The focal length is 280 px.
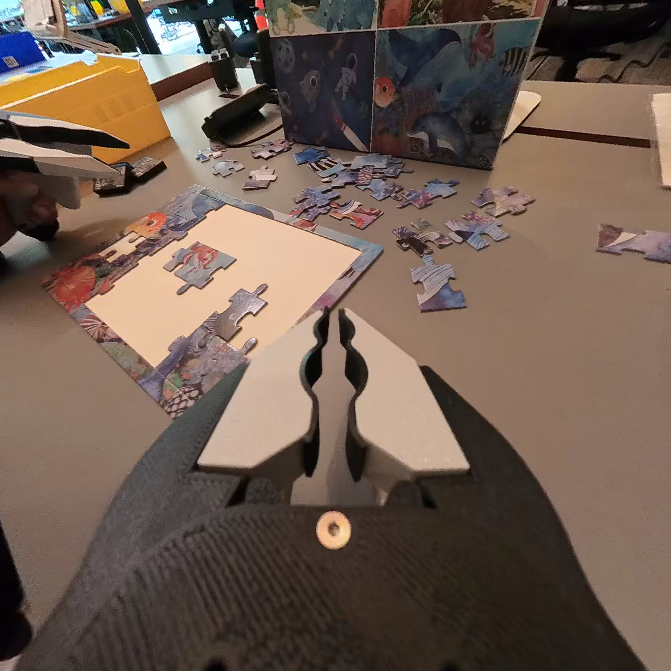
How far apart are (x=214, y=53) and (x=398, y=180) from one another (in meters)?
0.623

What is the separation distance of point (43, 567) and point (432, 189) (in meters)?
0.412

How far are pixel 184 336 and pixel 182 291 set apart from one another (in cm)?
5.5

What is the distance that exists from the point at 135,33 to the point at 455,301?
4.990m

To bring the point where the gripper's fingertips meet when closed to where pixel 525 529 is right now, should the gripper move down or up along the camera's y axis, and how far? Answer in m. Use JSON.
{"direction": "down", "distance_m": 0.051}

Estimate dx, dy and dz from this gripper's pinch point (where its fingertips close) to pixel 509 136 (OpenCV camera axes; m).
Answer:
(0.214, -0.231, 0.194)

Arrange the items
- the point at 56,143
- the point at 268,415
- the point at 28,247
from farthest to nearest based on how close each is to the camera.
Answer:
the point at 28,247, the point at 56,143, the point at 268,415

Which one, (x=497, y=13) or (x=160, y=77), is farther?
(x=160, y=77)

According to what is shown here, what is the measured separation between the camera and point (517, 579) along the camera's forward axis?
0.145 ft

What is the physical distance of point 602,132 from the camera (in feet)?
1.055

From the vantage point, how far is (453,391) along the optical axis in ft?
0.276

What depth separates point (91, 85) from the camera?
41.3 centimetres

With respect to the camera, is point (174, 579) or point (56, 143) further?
point (56, 143)

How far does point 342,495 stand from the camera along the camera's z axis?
152 millimetres

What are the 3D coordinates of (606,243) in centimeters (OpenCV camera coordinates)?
(21.7, -7.4, 22.6)

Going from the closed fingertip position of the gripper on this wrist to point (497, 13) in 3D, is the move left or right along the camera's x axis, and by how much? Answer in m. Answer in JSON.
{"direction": "right", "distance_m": 0.138}

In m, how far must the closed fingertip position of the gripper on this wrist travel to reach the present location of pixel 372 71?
0.327

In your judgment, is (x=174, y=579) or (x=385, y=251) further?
(x=385, y=251)

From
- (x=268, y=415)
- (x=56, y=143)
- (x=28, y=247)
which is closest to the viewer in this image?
(x=268, y=415)

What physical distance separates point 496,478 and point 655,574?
134 mm

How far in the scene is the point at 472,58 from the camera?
264 mm

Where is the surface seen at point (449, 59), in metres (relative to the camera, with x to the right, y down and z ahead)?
(0.111, -0.268, 0.273)

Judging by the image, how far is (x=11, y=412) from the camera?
214mm

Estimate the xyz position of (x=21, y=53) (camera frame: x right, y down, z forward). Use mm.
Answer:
(-1437, -1290, 1289)

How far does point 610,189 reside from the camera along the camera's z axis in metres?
0.263

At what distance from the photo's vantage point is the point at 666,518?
128mm

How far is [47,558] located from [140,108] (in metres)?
0.613
